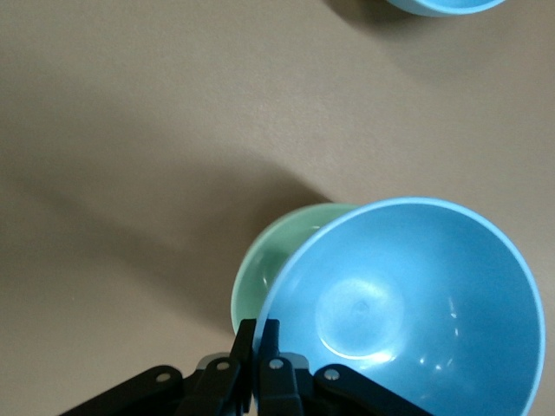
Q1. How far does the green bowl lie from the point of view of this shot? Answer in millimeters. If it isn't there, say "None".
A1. About 230 mm from the camera.

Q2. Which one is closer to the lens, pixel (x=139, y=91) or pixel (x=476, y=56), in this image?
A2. Pixel (x=139, y=91) is the nearer one.

